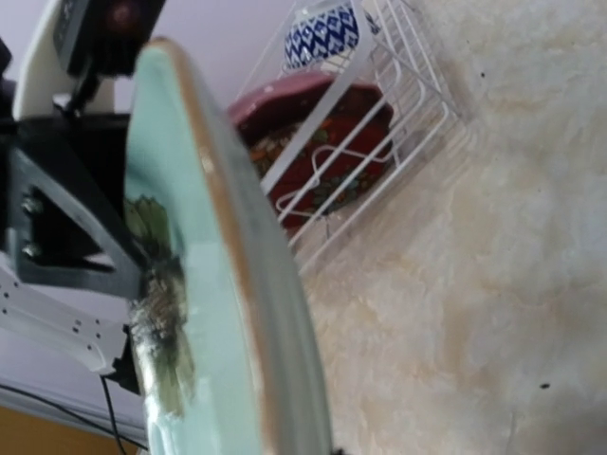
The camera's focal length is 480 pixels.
Quick one: depth of the spot at (417, 33)? Answer in inches.
Answer: 19.9 in
What's the distance to the spot at (26, 180) from the camera position? Answer in inches.
Answer: 6.9 in
what depth is the spot at (569, 332) at
Answer in inches.
Answer: 8.8 in
what is distance of the spot at (303, 190) to the camera
Answer in inches.
Answer: 16.2 in
distance from camera to the spot at (394, 392)? Answer in inches.
Answer: 12.8 in
